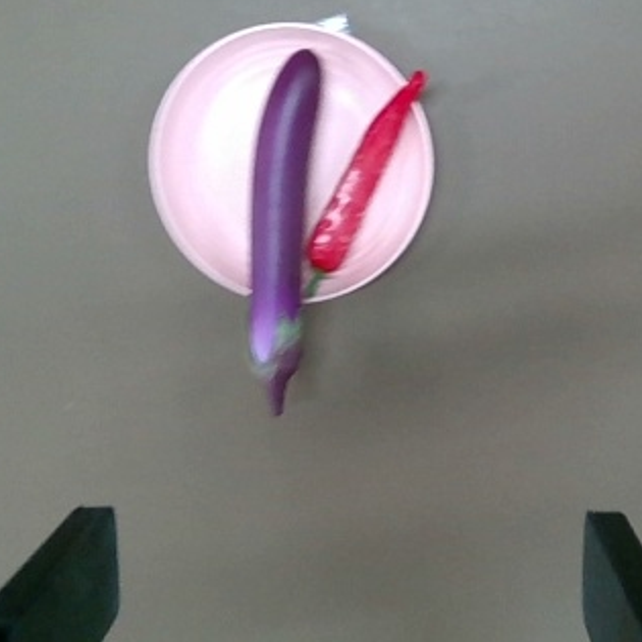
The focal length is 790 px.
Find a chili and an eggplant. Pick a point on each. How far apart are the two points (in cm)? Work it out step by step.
Chili: at (367, 168), depth ≈ 55.2 cm
Eggplant: at (284, 210), depth ≈ 54.2 cm
Difference in the image plane ≈ 6.4 cm
Depth difference = 55.2 - 54.2 = 1.0 cm
Straight-line distance = √(difference in the image plane² + depth difference²) = √(6.4² + 1.0²) = 6.5 cm
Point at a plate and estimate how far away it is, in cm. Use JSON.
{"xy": [202, 164], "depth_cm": 57.9}
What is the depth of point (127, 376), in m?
0.611
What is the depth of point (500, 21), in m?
0.565
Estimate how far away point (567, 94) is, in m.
0.571
